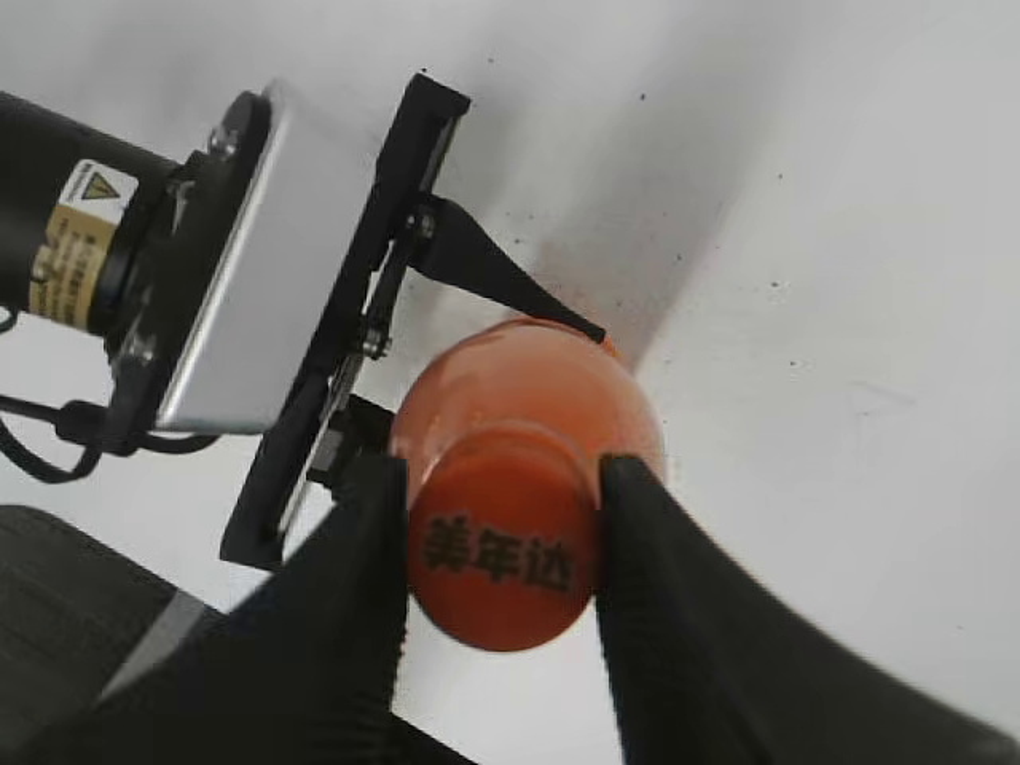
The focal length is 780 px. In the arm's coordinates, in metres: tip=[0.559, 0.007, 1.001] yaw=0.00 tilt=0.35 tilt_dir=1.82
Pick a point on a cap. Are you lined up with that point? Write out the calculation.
Cap: at (506, 552)
Going straight down, the gripper lands at: (506, 517)
Error right in the image ≈ 0.001 m
Error up in the image ≈ -0.002 m
Image right, in the arm's axes = (cos(yaw), sin(yaw)) = (cos(0.00), sin(0.00)) = (1.000, 0.000)
Image up, in the arm's axes = (-sin(yaw), cos(yaw)) = (0.000, 1.000)
Move = error right × image right + error up × image up = 0.001 × (1.000, 0.000) + (-0.002) × (0.000, 1.000) = (0.001, -0.002) m
Target = tip + move = (0.559, 0.007) + (0.001, -0.002) = (0.560, 0.005) m
Distance to move = √(0.001² + (-0.002)²) = 0.002 m
Lined up (within 0.02 m)? 0.002 < 0.02, so yes
